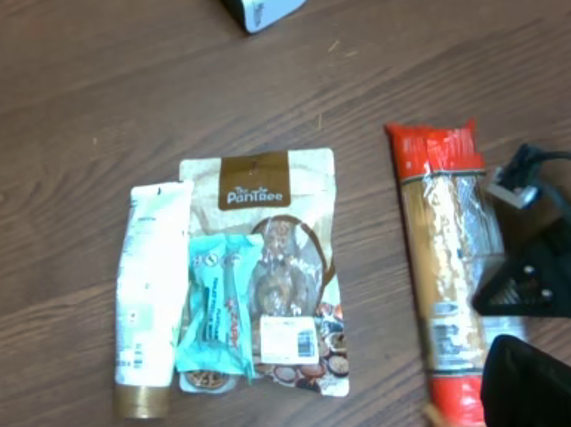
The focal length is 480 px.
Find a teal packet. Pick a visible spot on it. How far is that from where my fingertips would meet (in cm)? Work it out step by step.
Where the fingertips would meet: at (216, 362), depth ≈ 9.5 cm
Teal packet: at (214, 349), depth ≈ 42.1 cm
Ahead = object depth − fingertip depth = 42.1 − 9.5 = 32.6 cm
Right of the fingertips ≈ -0.5 cm
Down from the fingertips ≈ 10.3 cm
Straight-line distance = √(ahead² + right² + down²) = √(32.6² + (-0.5)² + 10.3²) = 34.2 cm
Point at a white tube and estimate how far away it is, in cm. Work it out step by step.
Location: (152, 272)
Edge pixels: (146, 416), (156, 185)
Span in the image = √((156 − 146)² + (416 − 185)²) = 231 px
Actual span ≈ 21.2 cm
Depth = focal length × actual span ÷ span in the image = 480 × 21.2 ÷ 231 = 44.1 cm
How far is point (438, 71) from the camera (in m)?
0.541
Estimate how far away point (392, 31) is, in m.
0.556
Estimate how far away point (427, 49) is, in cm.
54.9
